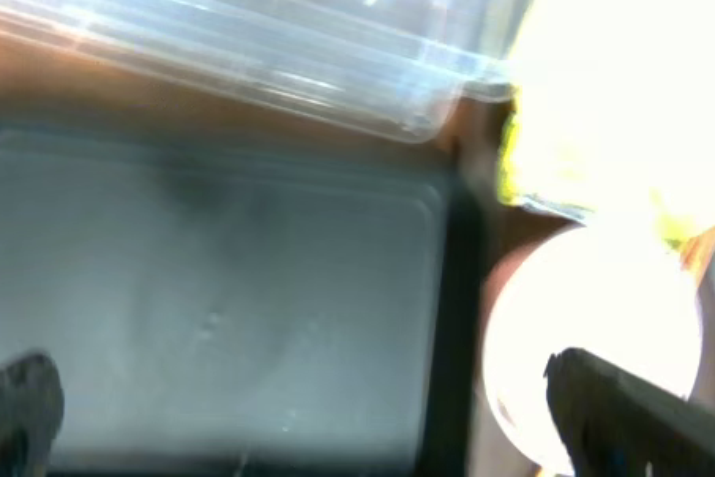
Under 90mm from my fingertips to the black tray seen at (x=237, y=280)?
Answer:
nope
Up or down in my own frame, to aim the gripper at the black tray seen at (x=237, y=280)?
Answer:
down
